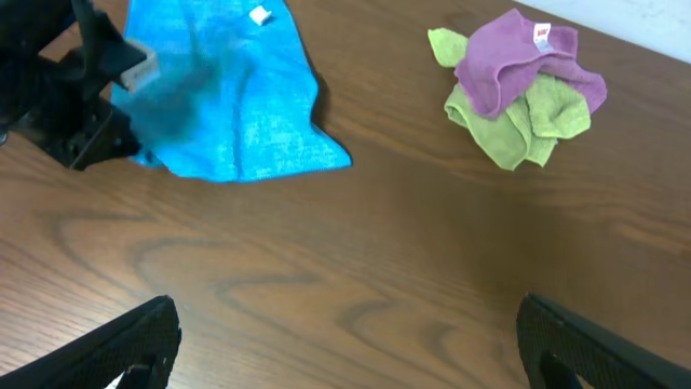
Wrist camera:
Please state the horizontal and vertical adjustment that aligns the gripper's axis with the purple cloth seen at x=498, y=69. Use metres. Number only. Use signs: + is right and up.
(0.182, 0.033)

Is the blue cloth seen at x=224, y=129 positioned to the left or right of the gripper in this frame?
left

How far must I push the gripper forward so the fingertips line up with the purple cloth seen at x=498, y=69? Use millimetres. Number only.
365

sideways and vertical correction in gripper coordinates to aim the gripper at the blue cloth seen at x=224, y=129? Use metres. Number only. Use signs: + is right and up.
(-0.146, -0.035)

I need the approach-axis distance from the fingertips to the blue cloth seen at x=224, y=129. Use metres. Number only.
0.347

